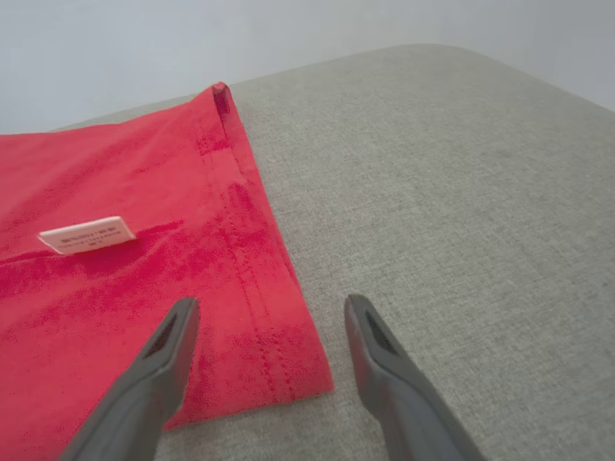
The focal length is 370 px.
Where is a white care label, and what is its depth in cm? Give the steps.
Position in the image: (87, 233)
Endpoints: (47, 245), (129, 227)
Apparent size = √((129 - 47)² + (245 - 227)²) = 84 px
Physical size ≈ 3.1 cm
Depth = focal length × physical size / apparent size = 370 × 3.1 / 84 = 13.7 cm
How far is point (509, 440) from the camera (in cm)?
9.8
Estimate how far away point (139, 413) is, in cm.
7.0
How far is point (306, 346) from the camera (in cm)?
11.2
